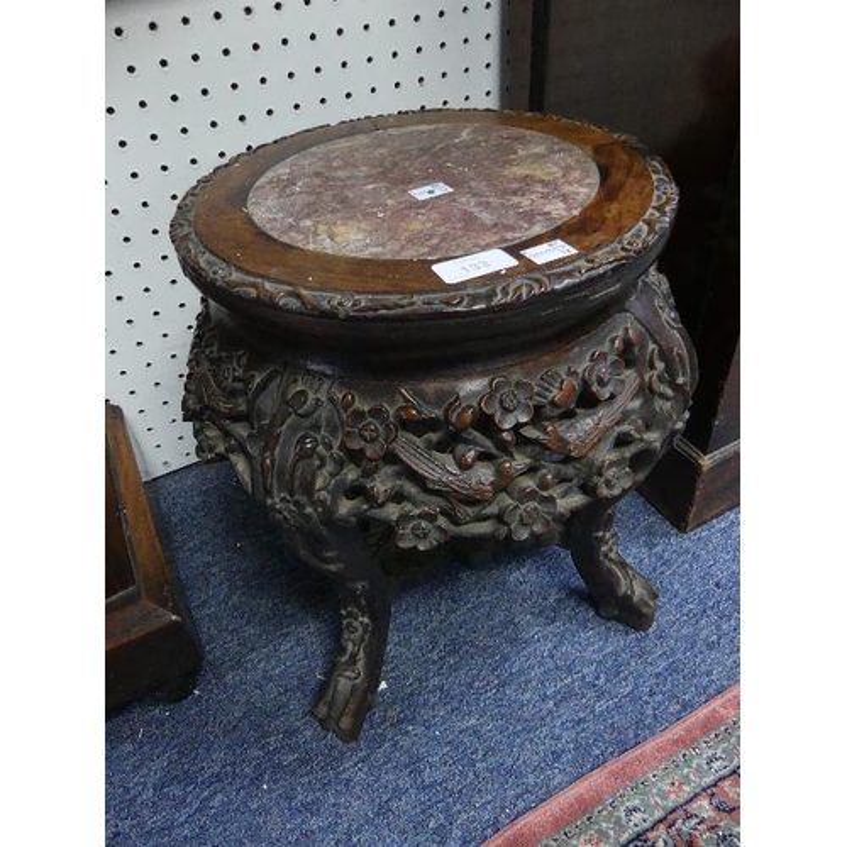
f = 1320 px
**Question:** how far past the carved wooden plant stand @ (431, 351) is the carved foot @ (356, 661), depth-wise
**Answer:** Around 20.8 cm deeper.

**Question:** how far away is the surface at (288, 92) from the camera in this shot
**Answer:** About 117.1 cm.

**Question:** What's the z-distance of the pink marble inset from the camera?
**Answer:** It's about 97.7 cm away.

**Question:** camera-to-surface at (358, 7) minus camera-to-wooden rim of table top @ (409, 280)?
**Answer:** It's 34.3 cm farther away.

